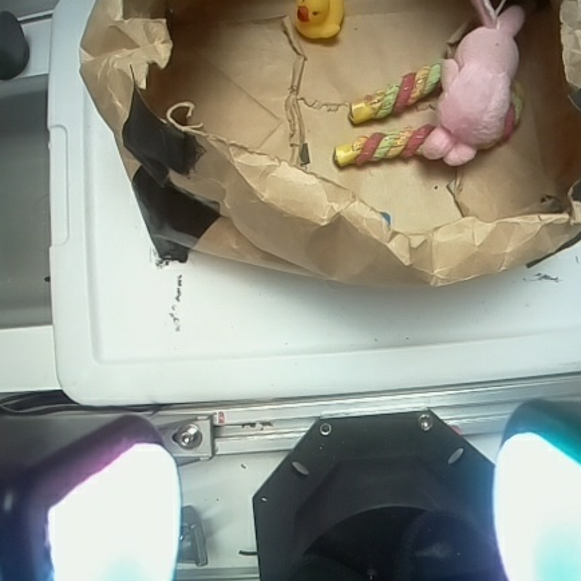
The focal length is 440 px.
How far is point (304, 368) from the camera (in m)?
0.29
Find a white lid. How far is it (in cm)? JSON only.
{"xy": [359, 320], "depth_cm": 28.8}
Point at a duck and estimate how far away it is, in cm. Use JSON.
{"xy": [317, 15], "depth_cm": 29.1}
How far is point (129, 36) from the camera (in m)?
0.20
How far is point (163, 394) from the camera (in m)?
0.29
